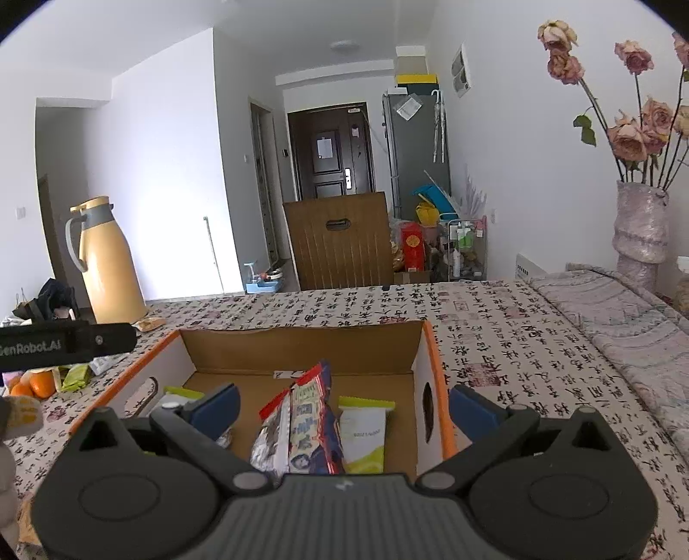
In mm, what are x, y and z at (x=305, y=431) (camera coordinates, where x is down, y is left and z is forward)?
(93, 31, 234)

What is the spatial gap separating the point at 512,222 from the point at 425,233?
815 mm

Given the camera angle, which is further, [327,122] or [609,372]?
[327,122]

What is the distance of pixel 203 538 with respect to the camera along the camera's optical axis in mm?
38

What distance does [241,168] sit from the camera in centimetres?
280.6

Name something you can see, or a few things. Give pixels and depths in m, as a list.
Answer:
- red-and-blue bag (302, 427): 0.244 m

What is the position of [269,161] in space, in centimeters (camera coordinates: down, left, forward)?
(-189.4, 97.0, 366.8)

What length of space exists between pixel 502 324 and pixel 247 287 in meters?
2.664

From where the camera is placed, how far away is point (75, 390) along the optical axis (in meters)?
0.376

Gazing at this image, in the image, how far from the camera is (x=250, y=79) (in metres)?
2.831

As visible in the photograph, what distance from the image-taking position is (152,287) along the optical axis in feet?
9.646

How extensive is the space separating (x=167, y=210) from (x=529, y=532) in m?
3.237

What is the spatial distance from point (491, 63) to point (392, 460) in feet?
5.934

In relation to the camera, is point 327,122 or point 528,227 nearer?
point 528,227

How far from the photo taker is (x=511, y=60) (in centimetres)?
94.1

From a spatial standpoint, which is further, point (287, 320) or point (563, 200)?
point (563, 200)

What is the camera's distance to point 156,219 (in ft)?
8.637

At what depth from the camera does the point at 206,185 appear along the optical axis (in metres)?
2.479
